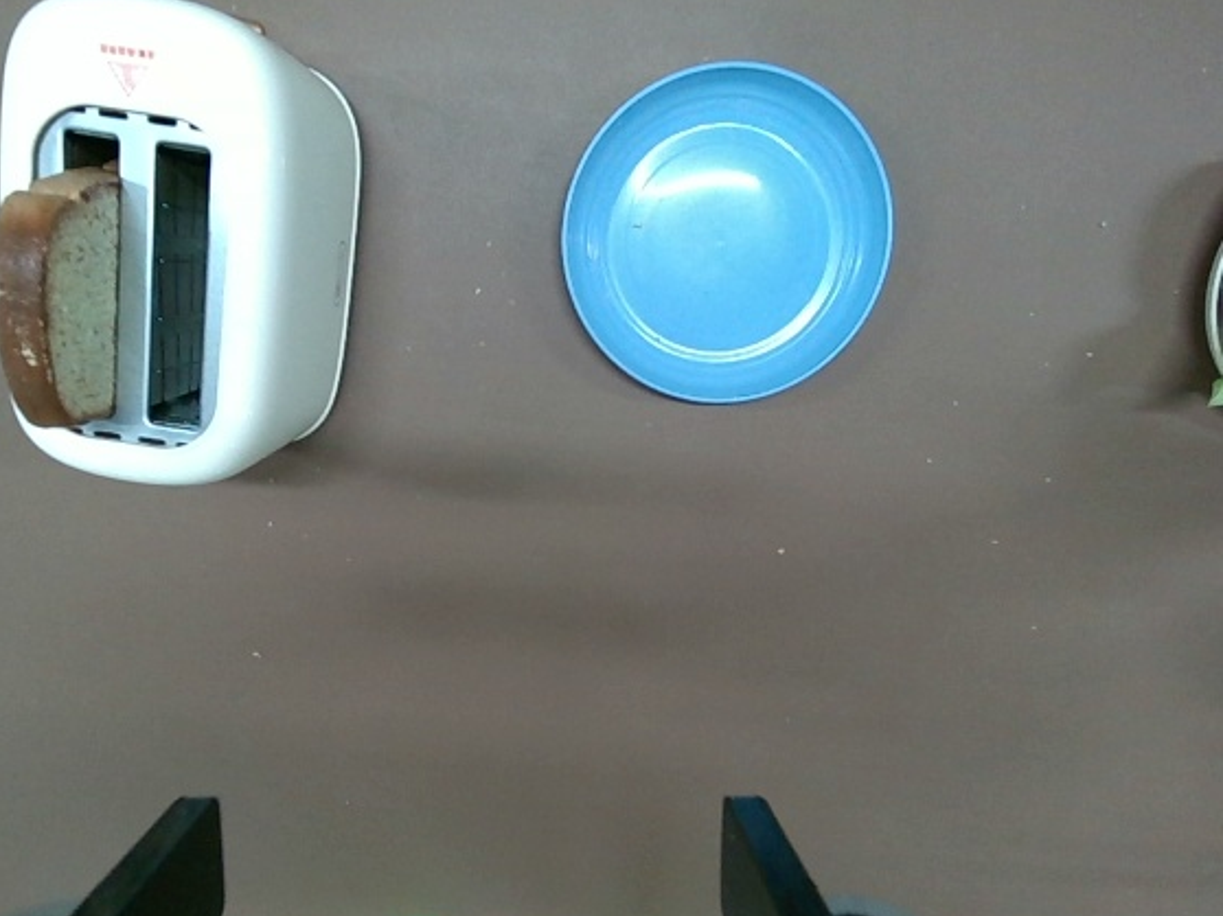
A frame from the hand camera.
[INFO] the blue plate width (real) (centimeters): 20
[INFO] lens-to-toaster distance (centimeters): 37
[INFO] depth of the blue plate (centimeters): 52
